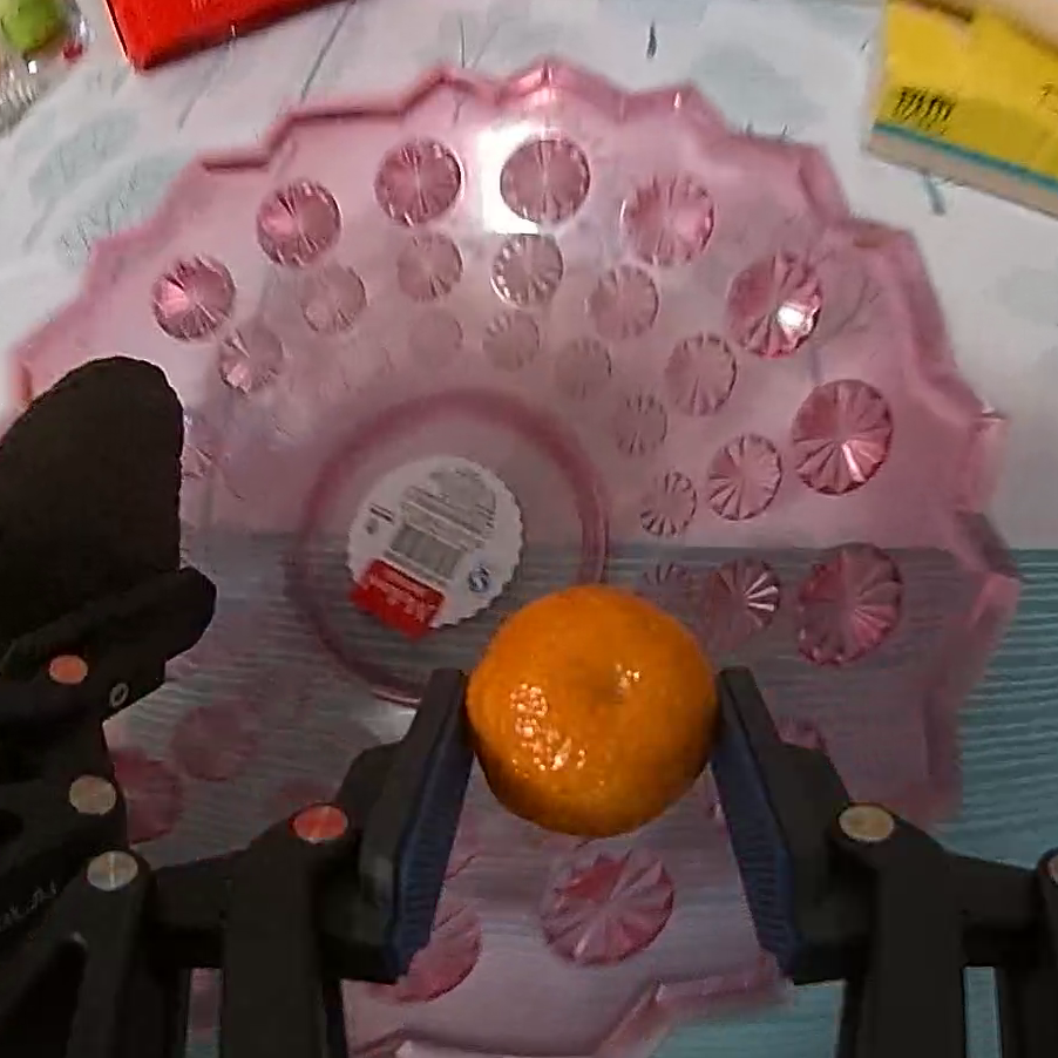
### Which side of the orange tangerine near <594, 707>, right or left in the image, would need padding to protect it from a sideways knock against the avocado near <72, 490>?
Left.

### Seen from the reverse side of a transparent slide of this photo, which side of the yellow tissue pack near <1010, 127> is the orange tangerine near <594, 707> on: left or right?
Right.

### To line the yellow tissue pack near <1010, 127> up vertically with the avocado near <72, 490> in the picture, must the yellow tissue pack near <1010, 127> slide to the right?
No.

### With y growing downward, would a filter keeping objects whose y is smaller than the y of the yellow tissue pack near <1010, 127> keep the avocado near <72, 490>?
No.

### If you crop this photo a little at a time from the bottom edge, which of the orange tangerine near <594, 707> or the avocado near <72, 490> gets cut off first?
The orange tangerine.

